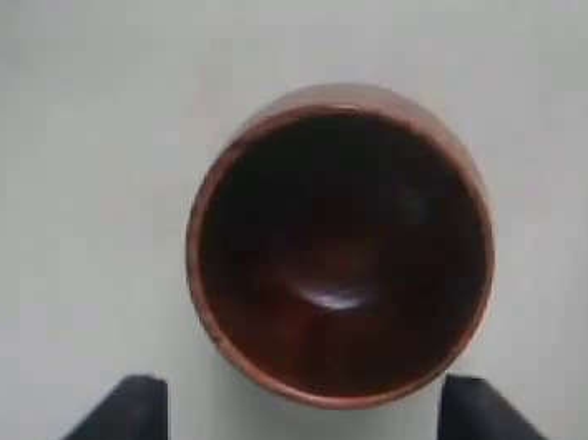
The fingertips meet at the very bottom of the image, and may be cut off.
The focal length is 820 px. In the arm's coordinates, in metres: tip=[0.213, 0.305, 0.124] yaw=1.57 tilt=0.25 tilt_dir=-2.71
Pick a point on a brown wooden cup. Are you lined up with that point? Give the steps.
Brown wooden cup: pixel (339, 229)
Going straight down, the gripper lands at: (343, 272)
Offset right in the picture ≈ -0.002 m
Offset up in the picture ≈ 0.012 m
Picture right, in the arm's axes = (cos(yaw), sin(yaw)) = (cos(1.57), sin(1.57)) = (0.001, 1.000)
Picture up, in the arm's axes = (-sin(yaw), cos(yaw)) = (-1.000, 0.001)
Move = offset right × picture right + offset up × picture up = -0.002 × (0.001, 1.000) + 0.012 × (-1.000, 0.001) = (-0.012, -0.002) m
New position = tip + move = (0.213, 0.305) + (-0.012, -0.002) = (0.201, 0.303) m
Length of the move = √((-0.012)² + (-0.002)²) = 0.012 m
Lined up (within 0.02 m)? 0.012 < 0.02, so yes
